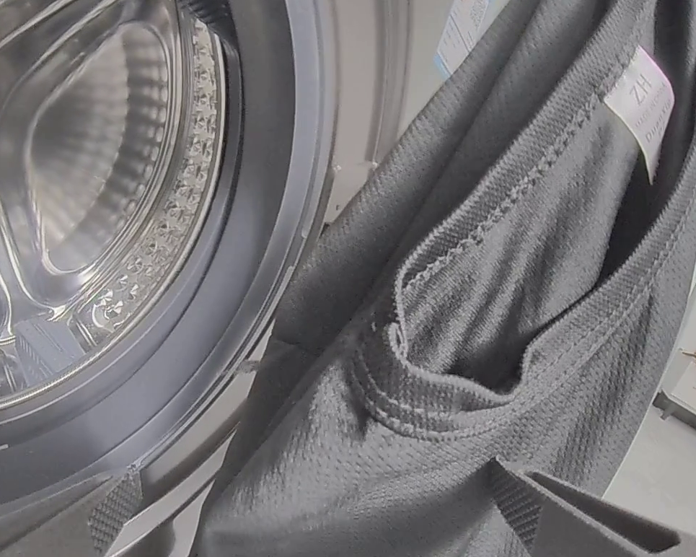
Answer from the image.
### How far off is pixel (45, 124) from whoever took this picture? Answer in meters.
About 0.285 meters

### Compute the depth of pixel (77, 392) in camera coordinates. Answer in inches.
About 7.8 inches

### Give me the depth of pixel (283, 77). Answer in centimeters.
About 16.6 centimeters

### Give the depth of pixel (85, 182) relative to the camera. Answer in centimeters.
About 35.5 centimeters

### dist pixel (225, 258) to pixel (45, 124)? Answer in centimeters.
About 27.4 centimeters

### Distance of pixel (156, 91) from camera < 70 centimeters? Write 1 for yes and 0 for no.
1

